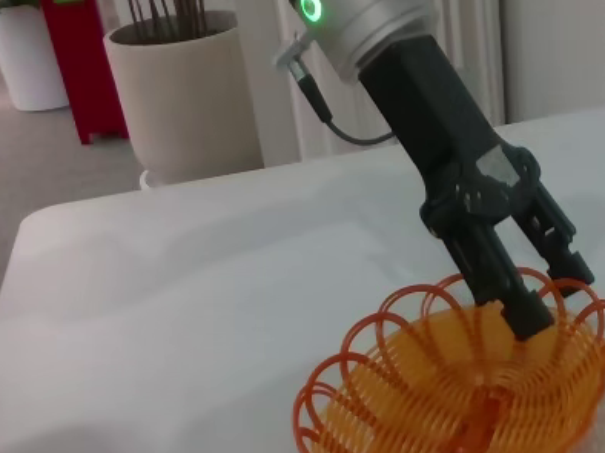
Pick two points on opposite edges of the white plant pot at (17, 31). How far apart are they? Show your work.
Actual size ≈ 31.4 cm
Edges: (9, 8), (41, 109)
Apparent size = √((41 - 9)² + (109 - 8)²) = 106 px
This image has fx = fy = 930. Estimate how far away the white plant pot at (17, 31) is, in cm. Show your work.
Distance = focal length × actual size / apparent size = 930 × 31.4 / 106 = 275.5 cm
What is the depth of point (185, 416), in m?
0.461
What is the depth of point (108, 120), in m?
2.695
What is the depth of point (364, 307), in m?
0.538
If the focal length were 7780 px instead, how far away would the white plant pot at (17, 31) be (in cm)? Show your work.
Distance = focal length × actual size / apparent size = 7780 × 31.4 / 106 = 2304.6 cm
